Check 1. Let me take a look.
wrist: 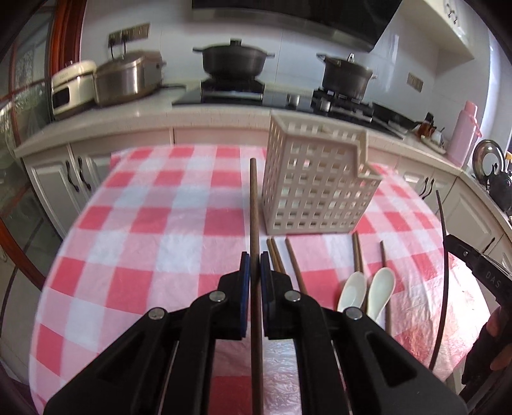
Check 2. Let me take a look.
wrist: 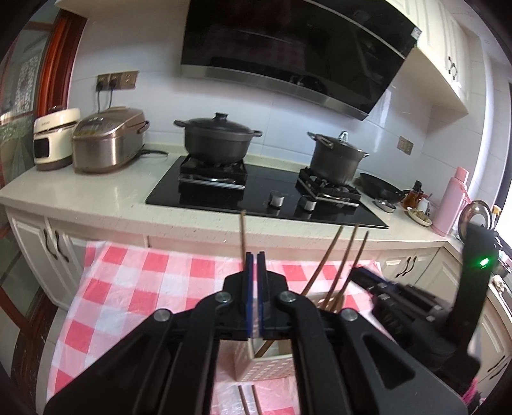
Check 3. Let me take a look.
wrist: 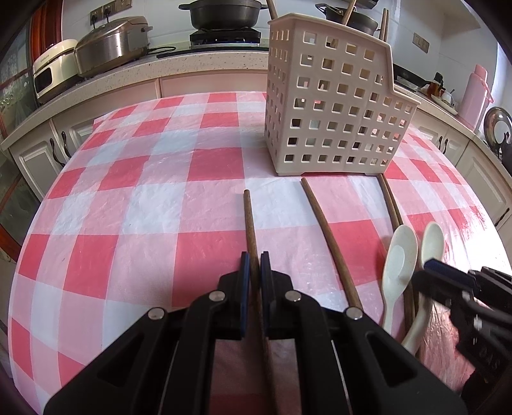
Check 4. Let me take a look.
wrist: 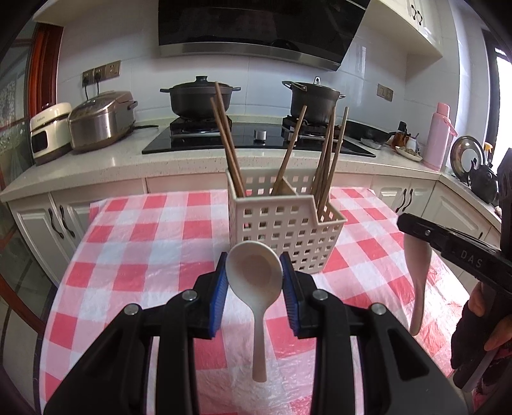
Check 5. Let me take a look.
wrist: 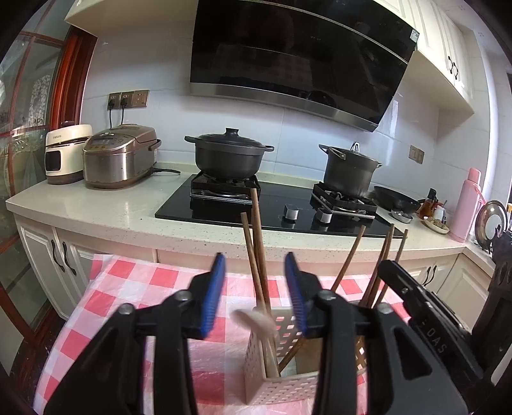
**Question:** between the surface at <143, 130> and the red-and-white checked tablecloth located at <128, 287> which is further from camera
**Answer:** Looking at the surface at <143, 130> and the red-and-white checked tablecloth located at <128, 287>, the one further back is the surface at <143, 130>.

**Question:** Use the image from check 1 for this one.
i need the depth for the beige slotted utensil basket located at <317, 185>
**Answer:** From the lens, the beige slotted utensil basket located at <317, 185> is about 219 millimeters away.

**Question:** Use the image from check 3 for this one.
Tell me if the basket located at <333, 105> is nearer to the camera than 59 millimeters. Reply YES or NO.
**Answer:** NO

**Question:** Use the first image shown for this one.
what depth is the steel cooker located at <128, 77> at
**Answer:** The steel cooker located at <128, 77> appears at a camera distance of 465 millimeters.

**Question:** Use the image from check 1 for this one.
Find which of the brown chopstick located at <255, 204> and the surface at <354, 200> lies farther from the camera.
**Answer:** Of the brown chopstick located at <255, 204> and the surface at <354, 200>, the more remote from the camera is the surface at <354, 200>.

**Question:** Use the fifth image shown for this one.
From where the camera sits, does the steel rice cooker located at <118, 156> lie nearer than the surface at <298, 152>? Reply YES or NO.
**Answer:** YES

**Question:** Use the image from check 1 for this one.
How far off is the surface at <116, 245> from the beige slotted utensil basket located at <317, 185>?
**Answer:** The beige slotted utensil basket located at <317, 185> and the surface at <116, 245> sit about 277 millimeters from each other.

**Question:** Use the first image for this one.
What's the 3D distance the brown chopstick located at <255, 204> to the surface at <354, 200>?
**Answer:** Between the brown chopstick located at <255, 204> and the surface at <354, 200>, the distance is 151 millimeters.

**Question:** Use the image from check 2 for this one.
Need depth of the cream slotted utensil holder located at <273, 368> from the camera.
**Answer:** Looking through the camera, the cream slotted utensil holder located at <273, 368> is about 183 millimeters away.

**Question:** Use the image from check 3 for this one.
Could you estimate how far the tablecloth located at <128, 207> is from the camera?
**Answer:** The scene depth at the tablecloth located at <128, 207> is 159 millimeters.

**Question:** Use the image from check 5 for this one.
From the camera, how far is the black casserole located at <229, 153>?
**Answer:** From the lens, the black casserole located at <229, 153> is about 550 millimeters away.

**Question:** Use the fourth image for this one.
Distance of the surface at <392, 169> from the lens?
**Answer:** From where the picture was taken, the surface at <392, 169> is about 602 millimeters away.

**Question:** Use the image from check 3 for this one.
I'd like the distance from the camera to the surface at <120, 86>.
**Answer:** From the lens, the surface at <120, 86> is about 297 millimeters away.

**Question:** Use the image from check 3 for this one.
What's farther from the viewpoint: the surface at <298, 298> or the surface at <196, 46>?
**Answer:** Between the surface at <196, 46> and the surface at <298, 298>, the one that lies farther from the camera is the surface at <196, 46>.

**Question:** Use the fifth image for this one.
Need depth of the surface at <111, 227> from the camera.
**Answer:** From the lens, the surface at <111, 227> is about 362 millimeters away.

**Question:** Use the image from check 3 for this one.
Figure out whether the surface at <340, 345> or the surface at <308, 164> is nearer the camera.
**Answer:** Looking at the surface at <308, 164> and the surface at <340, 345>, what sits nearer the lens is the surface at <340, 345>.

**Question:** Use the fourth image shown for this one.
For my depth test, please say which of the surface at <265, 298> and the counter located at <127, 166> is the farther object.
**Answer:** For the surface at <265, 298> versus the counter located at <127, 166>, the deeper object is the counter located at <127, 166>.

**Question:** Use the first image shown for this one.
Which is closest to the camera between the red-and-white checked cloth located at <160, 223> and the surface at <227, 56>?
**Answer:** Comparing the red-and-white checked cloth located at <160, 223> and the surface at <227, 56>, the smaller distance from the camera belongs to the red-and-white checked cloth located at <160, 223>.

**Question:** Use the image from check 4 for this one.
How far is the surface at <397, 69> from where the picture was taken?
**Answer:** The camera sees the surface at <397, 69> at a depth of 899 millimeters.

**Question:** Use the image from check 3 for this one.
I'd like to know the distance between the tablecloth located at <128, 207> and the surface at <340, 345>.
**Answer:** The distance from the tablecloth located at <128, 207> to the surface at <340, 345> is 191 millimeters.

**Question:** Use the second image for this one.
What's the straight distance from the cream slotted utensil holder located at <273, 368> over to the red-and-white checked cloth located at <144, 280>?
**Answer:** The red-and-white checked cloth located at <144, 280> lies at a distance from the cream slotted utensil holder located at <273, 368> of about 314 millimeters.

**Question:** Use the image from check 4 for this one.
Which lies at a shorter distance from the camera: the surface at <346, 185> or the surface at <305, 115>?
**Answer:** Between the surface at <346, 185> and the surface at <305, 115>, the lens is nearest to the surface at <346, 185>.

